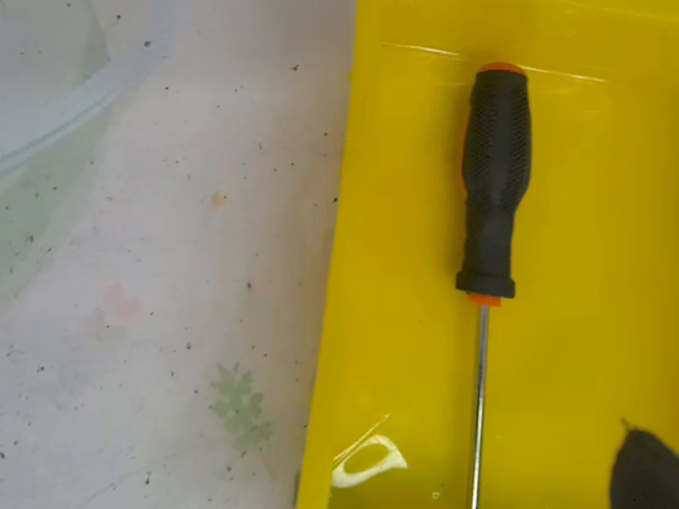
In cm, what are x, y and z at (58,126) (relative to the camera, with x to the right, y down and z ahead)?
(-13.1, -5.6, 29.2)

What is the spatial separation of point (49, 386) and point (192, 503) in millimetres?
75

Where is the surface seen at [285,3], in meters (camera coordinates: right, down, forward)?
(-0.027, -0.116, 0.307)

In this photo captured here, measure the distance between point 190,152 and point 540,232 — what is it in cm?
16.5

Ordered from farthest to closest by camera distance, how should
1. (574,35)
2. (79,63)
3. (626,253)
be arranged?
(626,253) → (79,63) → (574,35)

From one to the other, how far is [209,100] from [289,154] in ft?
0.147

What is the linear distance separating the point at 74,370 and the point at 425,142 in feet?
0.593

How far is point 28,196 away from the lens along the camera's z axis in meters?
0.289

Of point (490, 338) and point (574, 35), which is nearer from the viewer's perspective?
point (574, 35)

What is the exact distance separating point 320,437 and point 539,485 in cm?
12.5

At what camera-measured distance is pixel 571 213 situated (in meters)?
0.314

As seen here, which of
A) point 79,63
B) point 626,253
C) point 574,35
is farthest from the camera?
point 626,253

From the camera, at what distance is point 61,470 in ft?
0.942

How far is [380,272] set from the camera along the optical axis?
0.990 ft

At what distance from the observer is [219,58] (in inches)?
11.88

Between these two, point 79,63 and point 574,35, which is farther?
point 79,63

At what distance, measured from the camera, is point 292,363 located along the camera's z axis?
30.0cm

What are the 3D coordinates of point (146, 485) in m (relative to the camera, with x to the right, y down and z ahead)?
(-0.081, 0.085, 0.291)

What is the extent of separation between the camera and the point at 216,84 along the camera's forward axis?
0.301 metres

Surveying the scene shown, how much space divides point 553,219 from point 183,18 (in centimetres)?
19.6

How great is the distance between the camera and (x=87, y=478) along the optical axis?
0.946 feet

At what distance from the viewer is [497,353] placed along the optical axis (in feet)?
1.009

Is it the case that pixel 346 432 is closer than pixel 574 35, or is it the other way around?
pixel 574 35
